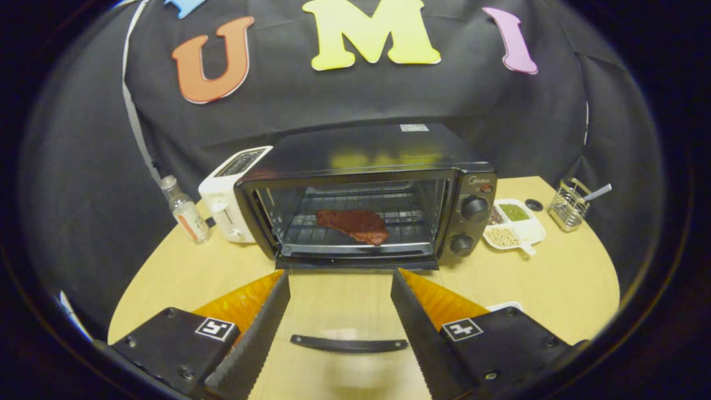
Comparing how far the white slot toaster at pixel (231, 203) and the dark door handle at pixel (348, 343) are from the camera, the nearer is the dark door handle.
In the real scene, the black toaster oven at pixel (371, 153) and pixel (298, 194) are separated by 209 millimeters, point to point.
From where the picture was taken, the black toaster oven at pixel (371, 153) is about 289 millimeters away.
In the real scene, pixel (440, 159) and the dark door handle at pixel (348, 343) are separated by 291 millimeters, point to point.
Seen from the camera, pixel (440, 159) lies at a depth of 250 millimeters.
In camera coordinates, pixel (225, 217) has a depth of 369 millimeters.
